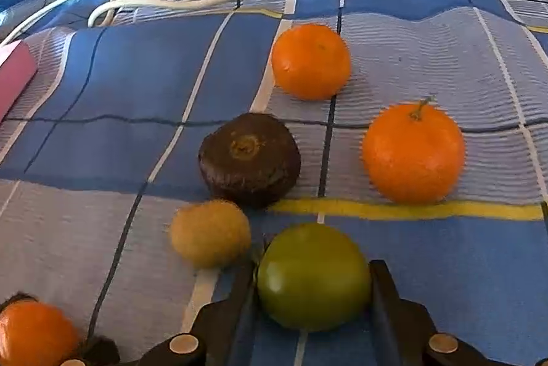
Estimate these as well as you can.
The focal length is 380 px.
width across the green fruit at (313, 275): 33 mm.
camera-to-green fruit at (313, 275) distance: 99 mm.
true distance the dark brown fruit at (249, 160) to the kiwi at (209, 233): 32 mm.
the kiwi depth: 119 mm.
